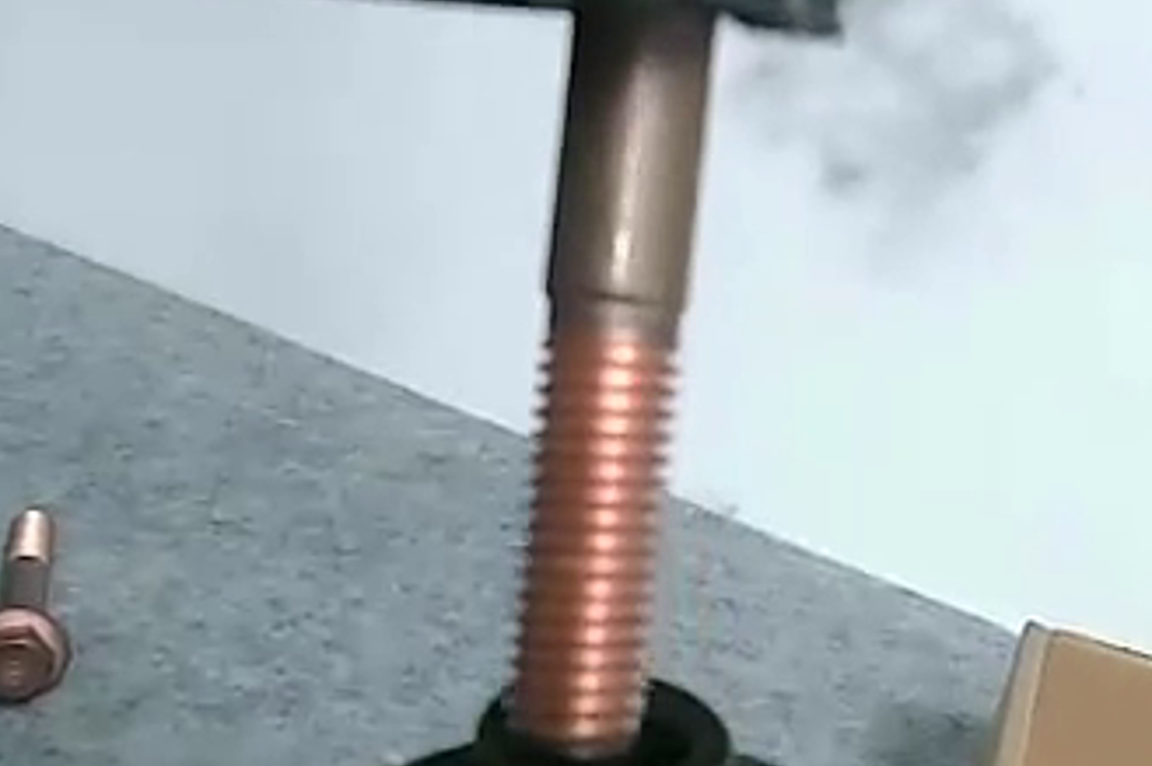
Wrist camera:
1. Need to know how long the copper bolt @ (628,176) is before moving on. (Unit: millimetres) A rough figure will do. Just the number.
49
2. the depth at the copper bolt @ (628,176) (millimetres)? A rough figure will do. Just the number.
102
